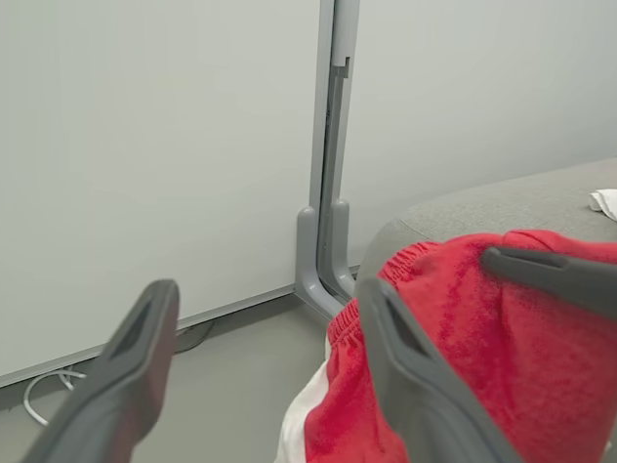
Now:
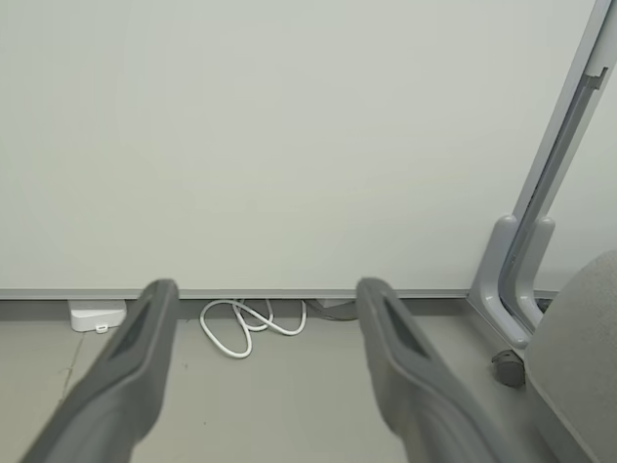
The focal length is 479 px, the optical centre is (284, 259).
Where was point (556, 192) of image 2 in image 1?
[341, 175]
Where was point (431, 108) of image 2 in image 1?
[199, 125]
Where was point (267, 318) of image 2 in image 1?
hidden
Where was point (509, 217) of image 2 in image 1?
[307, 209]
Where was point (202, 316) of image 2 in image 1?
[26, 399]
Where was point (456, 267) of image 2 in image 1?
[275, 266]
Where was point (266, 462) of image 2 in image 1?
out of view
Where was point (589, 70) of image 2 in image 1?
[334, 61]
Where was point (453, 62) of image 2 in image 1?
[205, 75]
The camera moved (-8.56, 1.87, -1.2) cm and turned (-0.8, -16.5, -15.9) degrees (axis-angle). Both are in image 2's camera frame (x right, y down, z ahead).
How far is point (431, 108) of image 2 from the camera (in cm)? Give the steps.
Match in image 1: (199, 125)
Lens distortion: small
Corrected for the turn = (199, 125) rotated by (0.8, 16.5, 15.9) degrees = (377, 118)
Disparity in x = 377 - 431 = -54 px
Pixels from centre = 377 - 284 = 93 px
Depth = (focal length · move right - pixels from centre · move ahead) / disparity = (479 · (-8.56) - 93 · (-1.2)) / (-54) = (-4100.24 - (-111.6)) / (-54) = -3988.64 / (-54) = 73.9 cm
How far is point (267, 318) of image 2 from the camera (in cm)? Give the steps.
Match in image 1: hidden, so can't triangulate
Depth ≈ 90.1 cm
